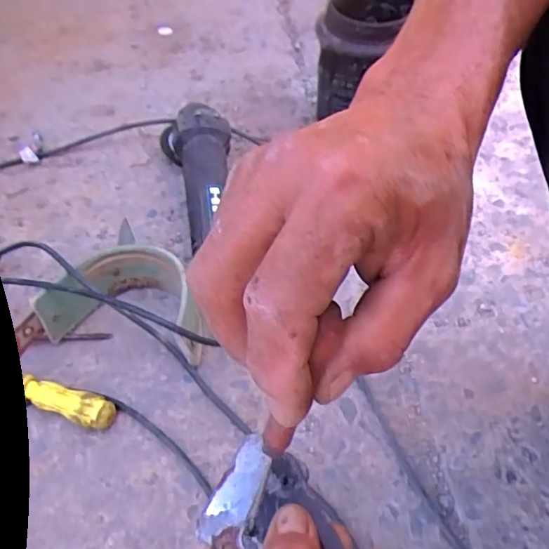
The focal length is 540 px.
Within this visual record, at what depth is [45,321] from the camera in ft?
1.841

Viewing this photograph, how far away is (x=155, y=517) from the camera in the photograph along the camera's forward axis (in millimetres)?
467

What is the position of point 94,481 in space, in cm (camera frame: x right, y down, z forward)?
(-16.3, 18.8, 49.0)

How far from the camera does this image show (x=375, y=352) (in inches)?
7.57

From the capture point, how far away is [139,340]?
0.585 meters

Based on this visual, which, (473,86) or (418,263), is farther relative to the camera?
(473,86)

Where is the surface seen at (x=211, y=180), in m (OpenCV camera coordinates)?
(-0.075, -0.111, 0.643)

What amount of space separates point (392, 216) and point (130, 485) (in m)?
0.407

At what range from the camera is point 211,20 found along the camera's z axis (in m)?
1.034

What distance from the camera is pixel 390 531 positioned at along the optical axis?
0.456 m

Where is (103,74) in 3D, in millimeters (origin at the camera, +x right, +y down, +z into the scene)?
(-292, -341, 925)

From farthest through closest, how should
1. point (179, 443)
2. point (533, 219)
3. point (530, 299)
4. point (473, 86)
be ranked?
point (533, 219), point (530, 299), point (179, 443), point (473, 86)

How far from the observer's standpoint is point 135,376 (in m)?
0.560

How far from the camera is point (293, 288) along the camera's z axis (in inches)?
6.34

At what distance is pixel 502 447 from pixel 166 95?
0.691m

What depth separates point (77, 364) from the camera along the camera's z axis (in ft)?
1.877

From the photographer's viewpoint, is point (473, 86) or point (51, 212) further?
point (51, 212)

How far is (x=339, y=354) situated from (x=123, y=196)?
596 millimetres

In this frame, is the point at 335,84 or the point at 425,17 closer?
the point at 425,17

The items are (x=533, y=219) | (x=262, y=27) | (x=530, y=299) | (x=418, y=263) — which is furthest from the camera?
(x=262, y=27)

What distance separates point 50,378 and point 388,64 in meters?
0.473

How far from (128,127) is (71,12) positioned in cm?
45.8

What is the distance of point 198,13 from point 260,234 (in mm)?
1001
